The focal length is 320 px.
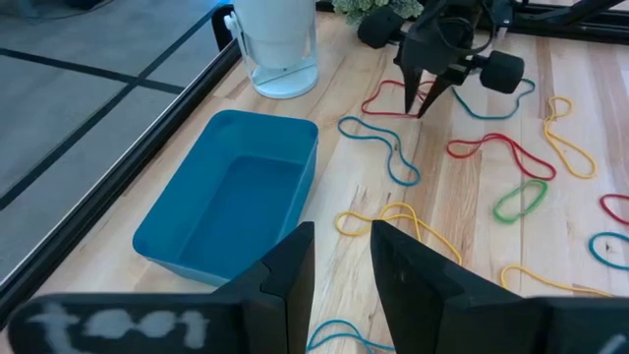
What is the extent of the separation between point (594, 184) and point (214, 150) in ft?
1.423

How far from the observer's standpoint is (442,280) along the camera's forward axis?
6.6 centimetres

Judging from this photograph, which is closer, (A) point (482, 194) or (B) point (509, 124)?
(A) point (482, 194)

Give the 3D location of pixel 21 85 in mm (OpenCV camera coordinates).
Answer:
(-1947, -628, 2078)

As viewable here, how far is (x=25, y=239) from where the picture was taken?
136.0cm

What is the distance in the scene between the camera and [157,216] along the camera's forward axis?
11.75 inches

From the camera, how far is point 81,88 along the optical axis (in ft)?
6.573

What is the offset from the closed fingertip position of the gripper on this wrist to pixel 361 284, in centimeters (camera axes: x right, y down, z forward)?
(3.3, 8.1, 19.5)

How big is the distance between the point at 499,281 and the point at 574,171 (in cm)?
17.8

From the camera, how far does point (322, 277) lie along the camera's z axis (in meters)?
0.312

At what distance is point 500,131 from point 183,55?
223.4 cm

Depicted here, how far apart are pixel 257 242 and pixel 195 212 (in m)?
0.078

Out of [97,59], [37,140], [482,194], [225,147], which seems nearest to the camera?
[482,194]

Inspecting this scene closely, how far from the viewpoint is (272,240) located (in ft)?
1.104

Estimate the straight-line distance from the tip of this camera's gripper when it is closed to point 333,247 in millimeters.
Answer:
227

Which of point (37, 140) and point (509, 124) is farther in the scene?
point (37, 140)

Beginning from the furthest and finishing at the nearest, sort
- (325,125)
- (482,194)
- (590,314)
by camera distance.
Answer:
1. (325,125)
2. (482,194)
3. (590,314)

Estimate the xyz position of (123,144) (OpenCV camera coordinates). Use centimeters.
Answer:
(-102.3, -19.2, 167.2)

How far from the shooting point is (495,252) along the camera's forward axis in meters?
0.315

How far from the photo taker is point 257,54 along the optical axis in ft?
1.474

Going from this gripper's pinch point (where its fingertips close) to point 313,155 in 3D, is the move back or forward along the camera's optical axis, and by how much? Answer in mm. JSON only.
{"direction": "forward", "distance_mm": 224}

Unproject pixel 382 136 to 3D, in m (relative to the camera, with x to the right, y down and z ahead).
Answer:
(0.087, -0.058, 0.420)

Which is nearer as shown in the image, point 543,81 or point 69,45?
point 543,81

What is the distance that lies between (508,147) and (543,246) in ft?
0.444

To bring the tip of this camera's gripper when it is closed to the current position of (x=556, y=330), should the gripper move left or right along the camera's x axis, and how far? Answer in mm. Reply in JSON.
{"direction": "right", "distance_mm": 18}

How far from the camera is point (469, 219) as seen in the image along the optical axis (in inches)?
13.34

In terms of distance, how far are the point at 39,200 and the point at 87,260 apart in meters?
1.561
